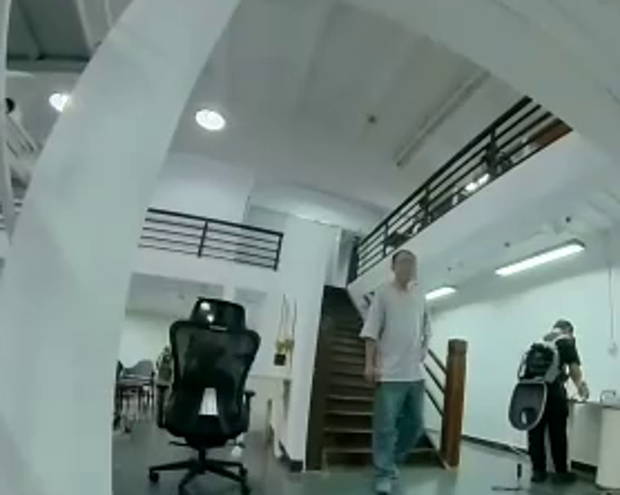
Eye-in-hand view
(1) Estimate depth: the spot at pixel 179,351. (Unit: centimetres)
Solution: 189.3 centimetres.
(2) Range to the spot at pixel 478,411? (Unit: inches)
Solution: 150.9 inches.
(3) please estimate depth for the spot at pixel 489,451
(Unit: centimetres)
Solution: 306.1 centimetres.
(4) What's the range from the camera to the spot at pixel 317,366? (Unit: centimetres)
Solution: 259.6 centimetres.
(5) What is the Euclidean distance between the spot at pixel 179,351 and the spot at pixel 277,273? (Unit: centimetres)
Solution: 529.0 centimetres.
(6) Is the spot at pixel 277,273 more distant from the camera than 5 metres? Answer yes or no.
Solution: Yes.
